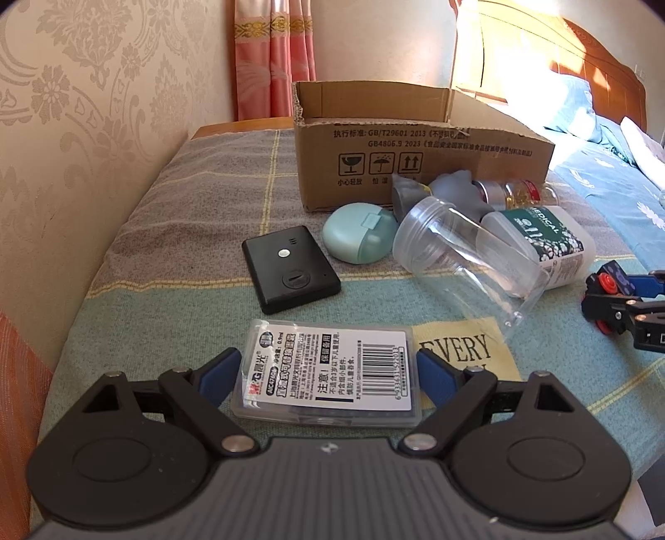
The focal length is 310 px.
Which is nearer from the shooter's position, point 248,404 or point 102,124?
point 248,404

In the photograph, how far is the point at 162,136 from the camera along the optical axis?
344 millimetres

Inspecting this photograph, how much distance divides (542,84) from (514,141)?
1.429 meters

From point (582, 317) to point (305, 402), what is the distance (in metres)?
0.211

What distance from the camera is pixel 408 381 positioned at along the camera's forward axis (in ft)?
0.439

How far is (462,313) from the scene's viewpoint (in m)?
0.177

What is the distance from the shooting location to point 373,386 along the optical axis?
133 millimetres

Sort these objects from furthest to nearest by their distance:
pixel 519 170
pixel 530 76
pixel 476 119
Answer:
1. pixel 530 76
2. pixel 476 119
3. pixel 519 170

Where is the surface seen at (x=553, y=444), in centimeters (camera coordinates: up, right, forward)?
(-3.7, 5.0, 4.8)

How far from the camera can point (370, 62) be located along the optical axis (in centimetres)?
117.8

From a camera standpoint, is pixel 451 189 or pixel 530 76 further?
pixel 530 76

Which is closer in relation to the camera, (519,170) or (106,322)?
(106,322)

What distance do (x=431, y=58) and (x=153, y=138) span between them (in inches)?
56.29

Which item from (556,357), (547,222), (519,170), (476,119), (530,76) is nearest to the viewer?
(556,357)

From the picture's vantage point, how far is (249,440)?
0.061 meters

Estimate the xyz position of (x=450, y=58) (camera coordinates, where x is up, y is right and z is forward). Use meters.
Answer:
(1.090, 0.599, 1.157)

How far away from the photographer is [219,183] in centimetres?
27.5

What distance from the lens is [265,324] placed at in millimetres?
154

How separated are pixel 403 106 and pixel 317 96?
13.5cm

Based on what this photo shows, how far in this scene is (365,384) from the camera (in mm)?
133

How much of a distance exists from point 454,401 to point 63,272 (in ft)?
0.819

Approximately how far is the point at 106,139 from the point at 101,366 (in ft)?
0.686

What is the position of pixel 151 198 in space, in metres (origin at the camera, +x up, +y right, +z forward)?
(0.082, -0.181, 0.271)
